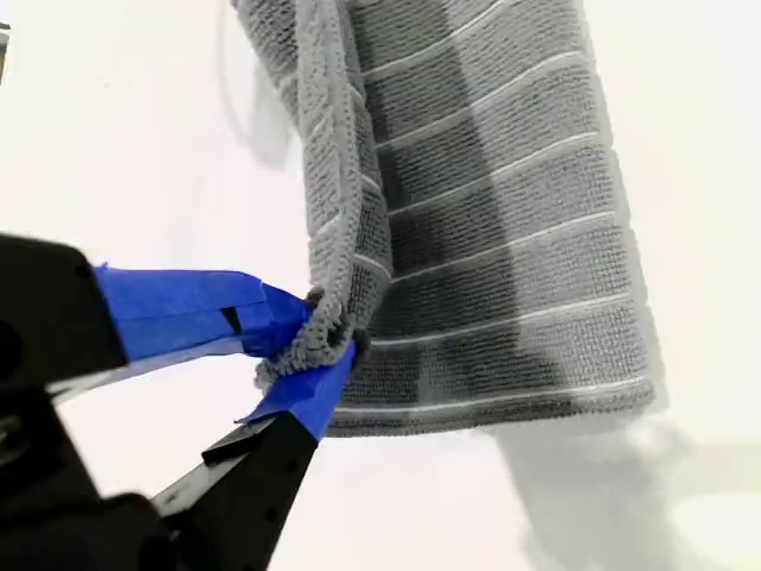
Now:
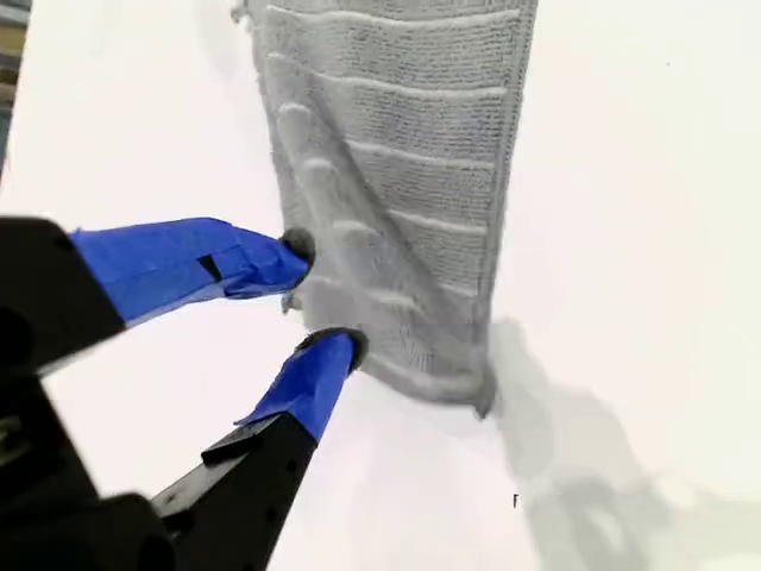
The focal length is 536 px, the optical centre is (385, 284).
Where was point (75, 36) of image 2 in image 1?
[78, 63]
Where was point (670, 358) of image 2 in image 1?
out of view
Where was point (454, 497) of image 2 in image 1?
out of view
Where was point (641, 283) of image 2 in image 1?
out of view
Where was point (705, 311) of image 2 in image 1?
out of view
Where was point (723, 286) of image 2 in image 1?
out of view
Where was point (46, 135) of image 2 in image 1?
[48, 188]
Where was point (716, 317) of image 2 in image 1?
out of view
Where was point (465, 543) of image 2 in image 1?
out of view
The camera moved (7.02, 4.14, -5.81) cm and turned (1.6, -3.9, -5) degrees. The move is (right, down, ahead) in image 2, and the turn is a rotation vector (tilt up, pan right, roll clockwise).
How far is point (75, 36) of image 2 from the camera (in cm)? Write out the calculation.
Same point in image 1: (78, 63)
Lens distortion: small
Without the rotation = (78, 63) rotated by (-1.6, 3.9, 5) degrees = (146, 64)
Parallax in x = 146 − 75 = 71 px
Pixels from centre = 146 − 385 = -239 px
Depth = (focal length × move right − pixels from centre × move ahead) / parallax = (536 × 7.02 − (-239) × (-5.81)) / 71 = (3762.72 − 1388.59) / 71 = 2374.13 / 71 = 33.4 cm
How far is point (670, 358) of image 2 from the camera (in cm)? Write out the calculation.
Same point in image 1: out of view, so can't triangulate
Estimated depth ≈ 16.6 cm
